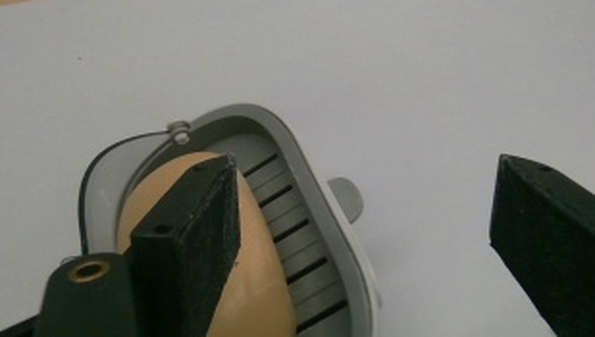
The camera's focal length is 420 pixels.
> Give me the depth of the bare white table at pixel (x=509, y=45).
297 mm.
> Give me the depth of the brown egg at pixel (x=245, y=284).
140 mm.
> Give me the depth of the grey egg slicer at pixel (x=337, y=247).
156 mm.
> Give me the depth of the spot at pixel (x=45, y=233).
204 mm.
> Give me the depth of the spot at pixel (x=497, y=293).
189 mm.
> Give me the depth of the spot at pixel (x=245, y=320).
137 mm.
